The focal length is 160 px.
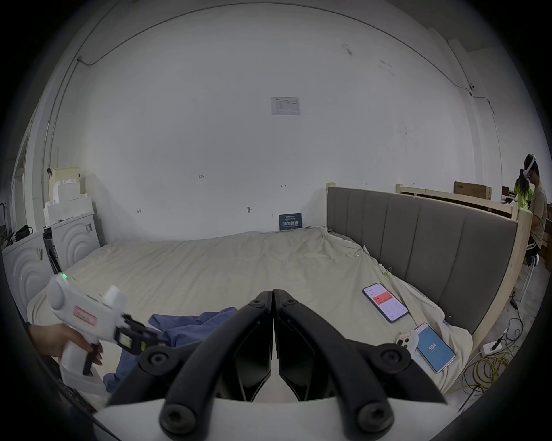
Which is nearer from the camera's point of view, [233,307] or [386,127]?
[233,307]

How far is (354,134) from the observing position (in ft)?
3.827

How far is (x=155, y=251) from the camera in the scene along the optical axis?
894mm

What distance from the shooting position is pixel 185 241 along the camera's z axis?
110.0 centimetres

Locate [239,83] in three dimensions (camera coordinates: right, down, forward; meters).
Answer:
(-0.295, -1.088, 0.966)

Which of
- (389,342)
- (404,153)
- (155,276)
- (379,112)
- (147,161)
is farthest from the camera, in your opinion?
(404,153)

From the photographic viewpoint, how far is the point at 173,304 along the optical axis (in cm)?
44.3

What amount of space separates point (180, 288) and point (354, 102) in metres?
1.793

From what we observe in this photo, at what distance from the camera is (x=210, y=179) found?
112.5 centimetres

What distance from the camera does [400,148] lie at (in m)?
1.239

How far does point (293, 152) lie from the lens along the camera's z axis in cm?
115.3

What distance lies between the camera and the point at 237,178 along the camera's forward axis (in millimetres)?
1150

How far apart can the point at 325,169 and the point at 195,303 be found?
1.209m

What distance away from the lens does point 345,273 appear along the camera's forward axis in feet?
1.873

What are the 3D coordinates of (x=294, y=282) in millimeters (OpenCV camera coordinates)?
(68, 224, 568)

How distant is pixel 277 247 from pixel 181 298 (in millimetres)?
560

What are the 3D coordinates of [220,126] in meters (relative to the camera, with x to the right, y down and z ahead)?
(-0.418, -0.703, 1.042)

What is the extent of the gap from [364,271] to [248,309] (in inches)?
23.78

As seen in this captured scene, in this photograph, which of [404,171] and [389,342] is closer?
[389,342]

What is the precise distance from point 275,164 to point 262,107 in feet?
1.525

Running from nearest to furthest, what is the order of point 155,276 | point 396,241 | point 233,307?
point 233,307 → point 396,241 → point 155,276

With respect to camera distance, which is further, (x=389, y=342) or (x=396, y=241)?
(x=396, y=241)

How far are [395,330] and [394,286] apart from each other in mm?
172
